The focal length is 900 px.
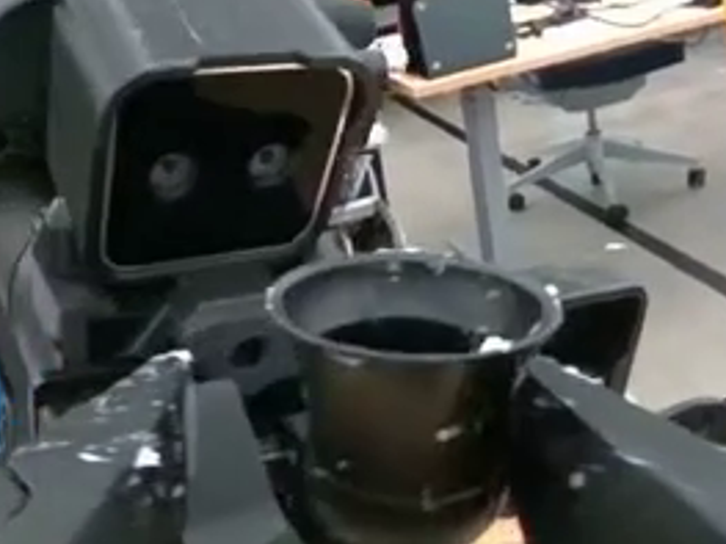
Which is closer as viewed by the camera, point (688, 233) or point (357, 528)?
point (357, 528)

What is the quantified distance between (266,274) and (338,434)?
79 millimetres

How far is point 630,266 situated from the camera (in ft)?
9.002

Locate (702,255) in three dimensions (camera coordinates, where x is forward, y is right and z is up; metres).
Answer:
(2.749, 0.979, 0.051)

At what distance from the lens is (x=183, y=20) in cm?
14.4

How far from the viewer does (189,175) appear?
0.152m

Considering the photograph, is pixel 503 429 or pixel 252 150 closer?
pixel 503 429

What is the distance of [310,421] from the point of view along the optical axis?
106 mm

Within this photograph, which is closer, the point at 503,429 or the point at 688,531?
the point at 688,531

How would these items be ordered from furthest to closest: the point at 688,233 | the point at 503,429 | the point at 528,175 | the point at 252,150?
1. the point at 528,175
2. the point at 688,233
3. the point at 252,150
4. the point at 503,429

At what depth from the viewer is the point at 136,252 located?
15.9cm

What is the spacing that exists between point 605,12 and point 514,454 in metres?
2.480

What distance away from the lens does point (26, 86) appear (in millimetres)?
190

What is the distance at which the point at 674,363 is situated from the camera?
89.60 inches

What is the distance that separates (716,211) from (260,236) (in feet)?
10.044

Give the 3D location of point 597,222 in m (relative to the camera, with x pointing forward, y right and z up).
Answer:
(3.065, 0.761, 0.167)

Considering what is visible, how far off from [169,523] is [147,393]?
1.4 centimetres

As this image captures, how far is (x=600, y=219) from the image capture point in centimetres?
309.1

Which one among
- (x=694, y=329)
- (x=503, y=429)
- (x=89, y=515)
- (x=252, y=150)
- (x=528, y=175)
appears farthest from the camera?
(x=528, y=175)

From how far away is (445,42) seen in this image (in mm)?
2100

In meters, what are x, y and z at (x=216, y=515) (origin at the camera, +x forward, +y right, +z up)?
(0.132, -0.022, -0.036)

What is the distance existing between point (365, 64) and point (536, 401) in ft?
0.251
